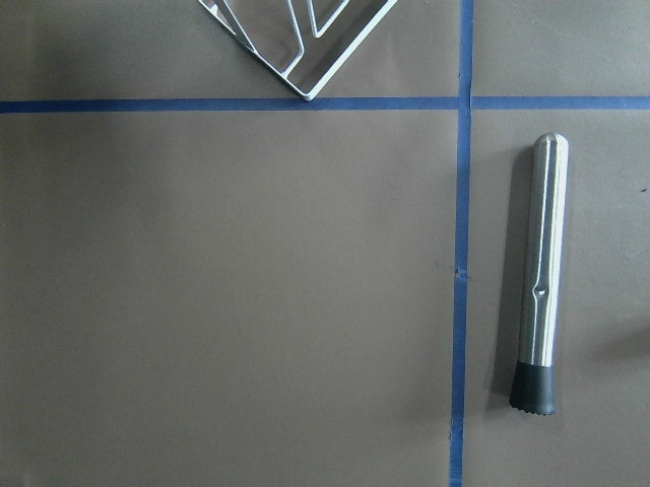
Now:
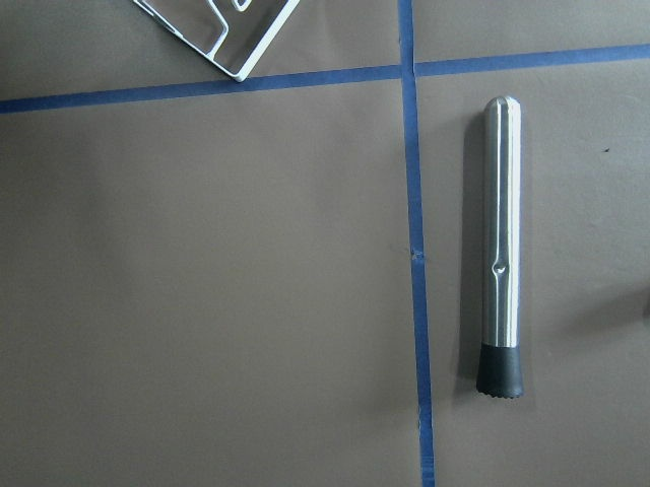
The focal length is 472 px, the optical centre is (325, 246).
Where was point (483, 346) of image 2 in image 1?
[519, 364]
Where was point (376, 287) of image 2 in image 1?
[419, 301]
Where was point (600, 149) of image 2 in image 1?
[638, 189]
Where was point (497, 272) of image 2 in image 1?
[537, 295]
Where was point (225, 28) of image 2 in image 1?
[301, 51]
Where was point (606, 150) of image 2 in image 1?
[643, 190]
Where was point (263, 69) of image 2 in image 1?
[330, 91]
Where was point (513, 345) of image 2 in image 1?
[548, 365]
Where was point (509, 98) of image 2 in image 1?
[558, 135]
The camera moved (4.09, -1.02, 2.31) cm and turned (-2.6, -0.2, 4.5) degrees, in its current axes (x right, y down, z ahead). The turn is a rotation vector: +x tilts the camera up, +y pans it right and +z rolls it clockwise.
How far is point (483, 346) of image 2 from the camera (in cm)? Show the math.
In image 1: (519, 364)
Lens distortion: small
With the camera's turn undone = (519, 364) rotated by (2.6, 0.2, -4.5) degrees = (527, 326)
Parallax in x = 527 − 483 = 44 px
Pixels from centre = 527 − 325 = 202 px
Depth = (focal length × move right − pixels from centre × move ahead) ÷ parallax = (472 × 4.09 − 202 × 2.31) ÷ 44 = (1930.48 − 466.62) ÷ 44 = 1463.86 ÷ 44 = 33.3 cm
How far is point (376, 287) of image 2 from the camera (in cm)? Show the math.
In image 1: (419, 301)
Lens distortion: small
With the camera's turn undone = (419, 301) rotated by (2.6, 0.2, -4.5) degrees = (424, 272)
Parallax in x = 424 − 376 = 48 px
Pixels from centre = 424 − 325 = 99 px
Depth = (focal length × move right − pixels from centre × move ahead) ÷ parallax = (472 × 4.09 − 99 × 2.31) ÷ 48 = (1930.48 − 228.69) ÷ 48 = 1701.79 ÷ 48 = 35.5 cm
